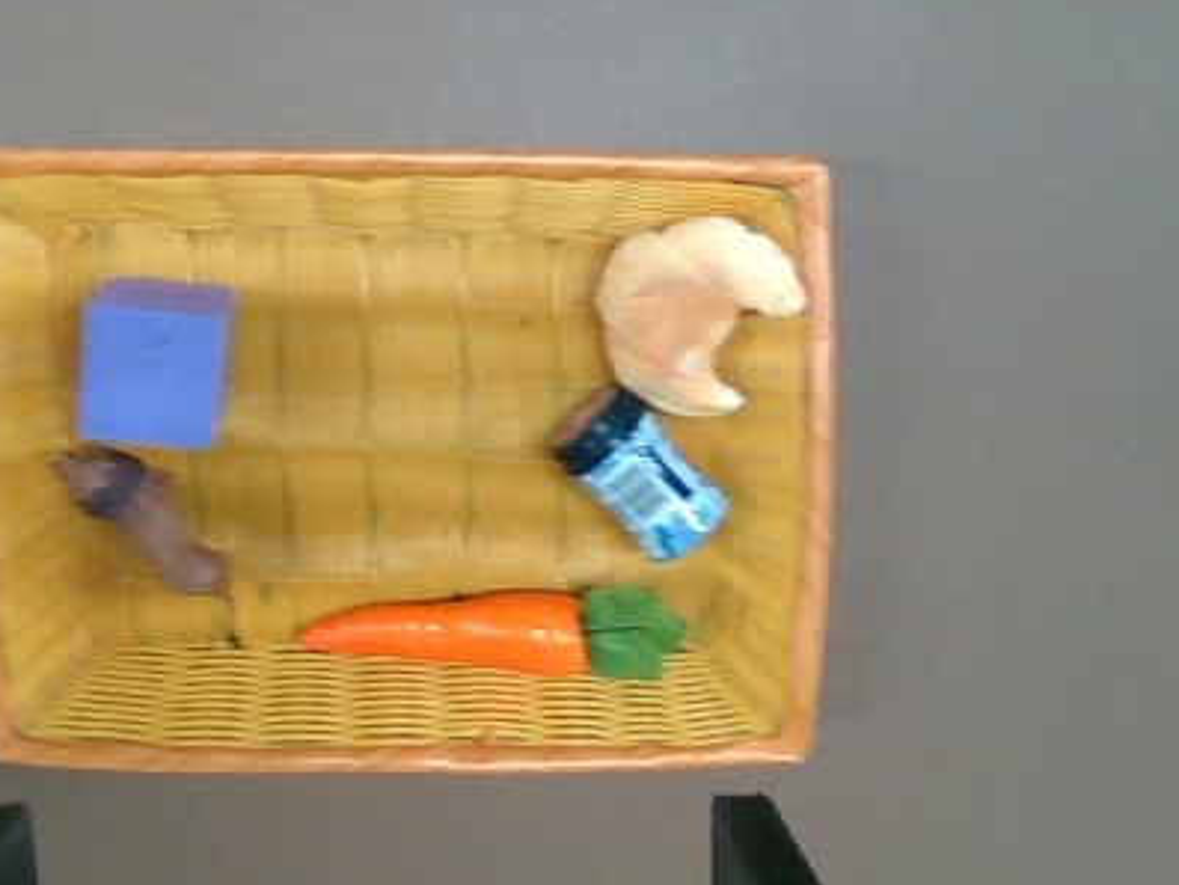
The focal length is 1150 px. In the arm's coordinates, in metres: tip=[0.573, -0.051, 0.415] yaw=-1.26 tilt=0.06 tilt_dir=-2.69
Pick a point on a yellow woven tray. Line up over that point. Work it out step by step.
Yellow woven tray: at (420, 334)
Where the gripper would land: (417, 370)
Gap right in the picture ≈ 0.001 m
Gap up in the picture ≈ 0.017 m
Picture right, in the arm's axes = (cos(yaw), sin(yaw)) = (cos(-1.26), sin(-1.26)) = (0.306, -0.952)
Picture up, in the arm's axes = (-sin(yaw), cos(yaw)) = (0.952, 0.306)
Move = gap right * picture right + gap up * picture up = 0.001 * (0.306, -0.952) + 0.017 * (0.952, 0.306) = (0.016, 0.004) m
Target = tip + move = (0.573, -0.051) + (0.016, 0.004) = (0.589, -0.047) m
Length of the move = sqrt(0.016^2 + 0.004^2) = 0.016 m
Lined up before the move (within 0.02 m)? 0.016 < 0.02, so yes
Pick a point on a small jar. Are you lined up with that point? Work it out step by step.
Small jar: at (610, 438)
Where the gripper would land: (417, 370)
Gap right in the picture ≈ 0.091 m
Gap up in the picture ≈ -0.028 m
Picture right, in the arm's axes = (cos(yaw), sin(yaw)) = (cos(-1.26), sin(-1.26)) = (0.306, -0.952)
Picture up, in the arm's axes = (-sin(yaw), cos(yaw)) = (0.952, 0.306)
Move = gap right * picture right + gap up * picture up = 0.091 * (0.306, -0.952) + (-0.028) * (0.952, 0.306) = (0.001, -0.095) m
Target = tip + move = (0.573, -0.051) + (0.001, -0.095) = (0.574, -0.146) m
Length of the move = sqrt(0.001^2 + (-0.095)^2) = 0.095 m
Lined up (within 0.02 m)? 0.095 >= 0.02, so no
